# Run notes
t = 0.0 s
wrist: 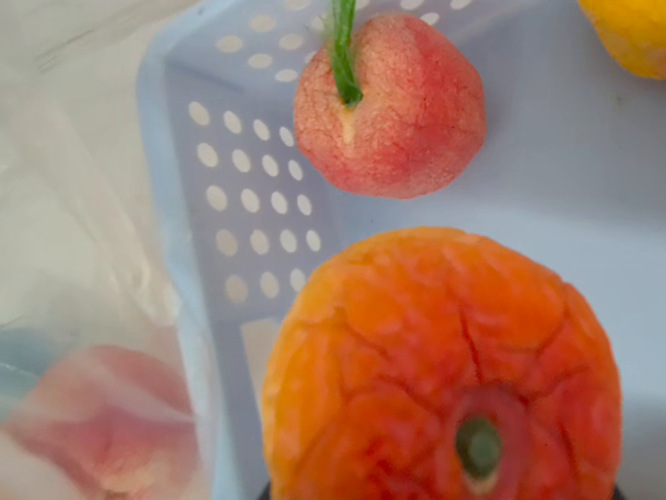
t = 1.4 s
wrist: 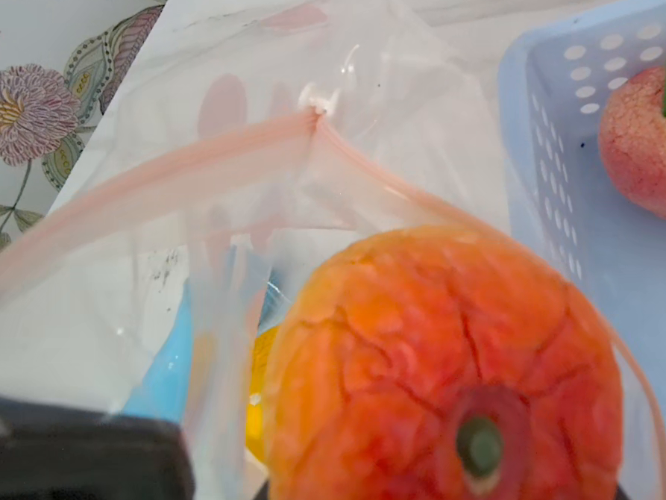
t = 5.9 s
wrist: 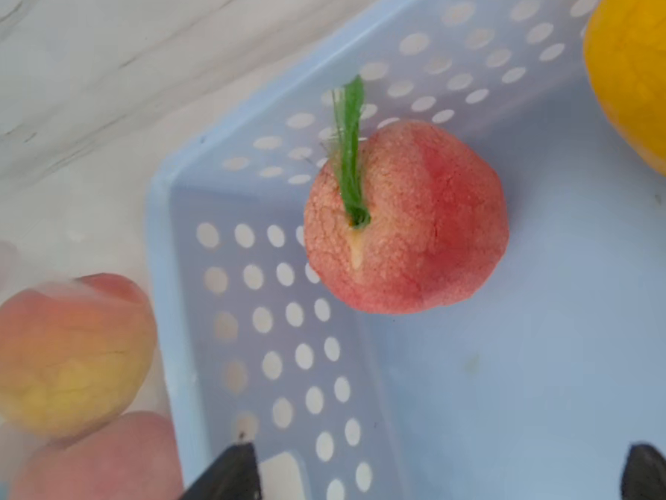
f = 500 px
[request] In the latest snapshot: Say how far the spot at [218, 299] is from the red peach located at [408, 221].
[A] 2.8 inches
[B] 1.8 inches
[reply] A
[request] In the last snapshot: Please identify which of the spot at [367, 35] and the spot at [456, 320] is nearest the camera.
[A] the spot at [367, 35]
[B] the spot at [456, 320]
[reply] A
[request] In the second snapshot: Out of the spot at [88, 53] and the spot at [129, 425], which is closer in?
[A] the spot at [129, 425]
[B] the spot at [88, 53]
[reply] A
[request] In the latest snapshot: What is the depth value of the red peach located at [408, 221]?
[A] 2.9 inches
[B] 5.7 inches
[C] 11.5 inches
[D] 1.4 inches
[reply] B
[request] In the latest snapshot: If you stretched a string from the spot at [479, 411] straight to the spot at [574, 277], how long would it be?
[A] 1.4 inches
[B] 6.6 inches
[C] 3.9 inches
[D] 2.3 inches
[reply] D
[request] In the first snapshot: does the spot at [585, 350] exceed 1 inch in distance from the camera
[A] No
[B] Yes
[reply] B
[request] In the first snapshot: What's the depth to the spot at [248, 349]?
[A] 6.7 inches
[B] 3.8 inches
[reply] A
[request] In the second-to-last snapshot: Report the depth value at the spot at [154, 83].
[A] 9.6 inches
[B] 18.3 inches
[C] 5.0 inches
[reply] B
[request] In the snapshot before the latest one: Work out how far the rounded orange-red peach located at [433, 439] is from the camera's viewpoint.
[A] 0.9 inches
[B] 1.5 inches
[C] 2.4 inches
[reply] C
